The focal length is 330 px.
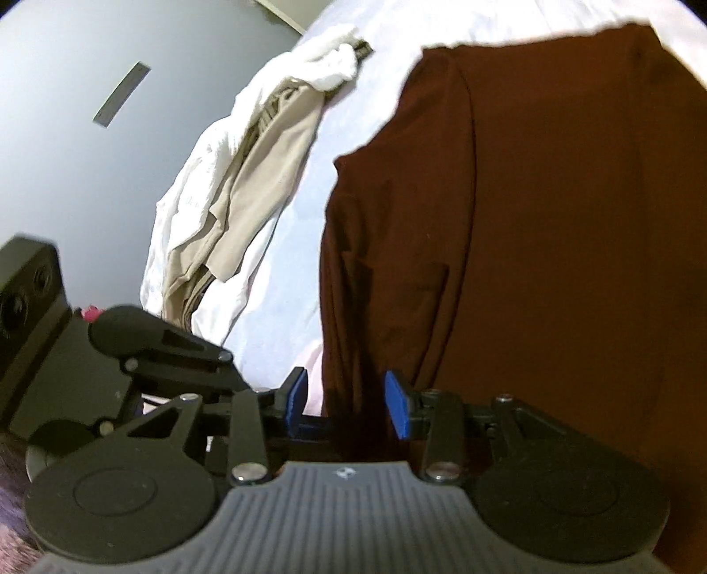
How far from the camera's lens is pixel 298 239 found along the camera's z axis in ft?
1.130

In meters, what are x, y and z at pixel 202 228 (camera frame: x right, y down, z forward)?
(-0.208, -0.102, 0.438)

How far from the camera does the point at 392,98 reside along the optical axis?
33.2cm

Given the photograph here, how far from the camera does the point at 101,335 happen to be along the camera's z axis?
0.409 feet

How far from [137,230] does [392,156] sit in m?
1.556

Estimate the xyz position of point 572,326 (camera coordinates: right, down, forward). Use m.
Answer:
(0.113, 0.014, 0.139)

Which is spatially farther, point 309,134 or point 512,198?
point 309,134

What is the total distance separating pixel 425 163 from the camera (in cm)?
23.6

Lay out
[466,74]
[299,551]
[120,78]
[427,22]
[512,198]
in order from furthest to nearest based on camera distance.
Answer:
[120,78]
[427,22]
[466,74]
[512,198]
[299,551]

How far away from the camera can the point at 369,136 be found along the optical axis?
1.088 ft

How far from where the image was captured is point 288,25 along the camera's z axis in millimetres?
1639

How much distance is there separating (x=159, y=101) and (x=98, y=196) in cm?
57.7

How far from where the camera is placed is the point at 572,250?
0.492 feet

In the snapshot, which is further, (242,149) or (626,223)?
(242,149)

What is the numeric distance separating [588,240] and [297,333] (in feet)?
0.782

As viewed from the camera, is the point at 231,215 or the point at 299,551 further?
the point at 231,215

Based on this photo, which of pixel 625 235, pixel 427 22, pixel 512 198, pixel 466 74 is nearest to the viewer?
pixel 625 235

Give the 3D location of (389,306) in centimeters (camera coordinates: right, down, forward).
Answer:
(2.7, 0.4, 21.1)

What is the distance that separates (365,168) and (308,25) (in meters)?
2.248

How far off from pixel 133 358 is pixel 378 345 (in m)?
0.140

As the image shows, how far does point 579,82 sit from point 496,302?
19.7 centimetres

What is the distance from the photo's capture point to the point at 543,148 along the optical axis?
0.178 m

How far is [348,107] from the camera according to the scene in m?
0.390
